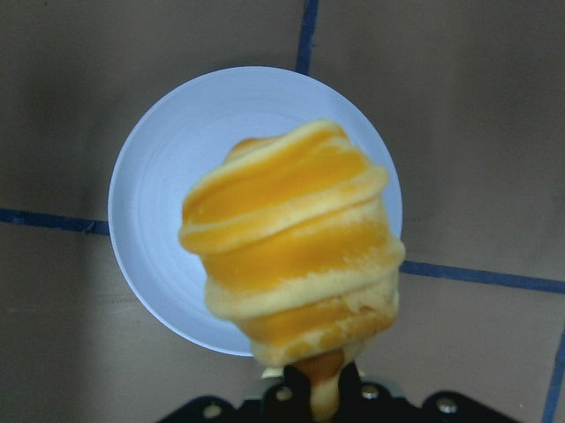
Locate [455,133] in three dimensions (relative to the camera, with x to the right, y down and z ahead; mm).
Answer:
(128, -58, 306)

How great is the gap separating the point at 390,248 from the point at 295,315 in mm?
33

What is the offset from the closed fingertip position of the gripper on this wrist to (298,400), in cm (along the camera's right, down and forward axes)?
(-0.8, -0.6, -4.9)

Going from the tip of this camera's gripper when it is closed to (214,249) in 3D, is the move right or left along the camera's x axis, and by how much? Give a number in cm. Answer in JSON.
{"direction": "left", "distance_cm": 3.1}

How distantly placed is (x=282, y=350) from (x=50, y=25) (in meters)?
0.29

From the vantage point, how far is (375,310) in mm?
114

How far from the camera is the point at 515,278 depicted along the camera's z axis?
0.32m

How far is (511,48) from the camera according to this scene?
300mm

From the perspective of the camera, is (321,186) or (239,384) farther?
(239,384)

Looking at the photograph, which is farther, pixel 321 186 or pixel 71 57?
pixel 71 57

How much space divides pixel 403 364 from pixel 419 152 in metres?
0.17

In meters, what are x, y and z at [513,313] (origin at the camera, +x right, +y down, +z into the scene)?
(0.182, 0.081, 0.326)

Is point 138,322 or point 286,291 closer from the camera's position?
point 286,291

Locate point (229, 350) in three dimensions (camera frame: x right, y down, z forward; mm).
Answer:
(-39, 99, 293)

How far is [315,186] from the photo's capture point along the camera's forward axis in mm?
111

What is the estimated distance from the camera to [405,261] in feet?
1.04

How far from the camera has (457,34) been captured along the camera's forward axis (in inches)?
11.71

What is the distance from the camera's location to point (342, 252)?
4.35 inches

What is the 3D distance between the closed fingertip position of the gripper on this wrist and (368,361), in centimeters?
18.3

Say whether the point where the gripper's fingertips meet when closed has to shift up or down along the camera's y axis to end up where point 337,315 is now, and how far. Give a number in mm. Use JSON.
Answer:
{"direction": "up", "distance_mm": 29}

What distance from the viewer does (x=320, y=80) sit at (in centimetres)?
29.8

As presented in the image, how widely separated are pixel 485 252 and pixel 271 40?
0.23 metres

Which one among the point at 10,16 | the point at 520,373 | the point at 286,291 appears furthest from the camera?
the point at 520,373

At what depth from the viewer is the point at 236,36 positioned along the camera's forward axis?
0.956 feet

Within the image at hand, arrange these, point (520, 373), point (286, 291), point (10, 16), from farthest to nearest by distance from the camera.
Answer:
point (520, 373) → point (10, 16) → point (286, 291)

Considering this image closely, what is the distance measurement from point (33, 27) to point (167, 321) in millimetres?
225

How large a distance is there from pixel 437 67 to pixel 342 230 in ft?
0.78
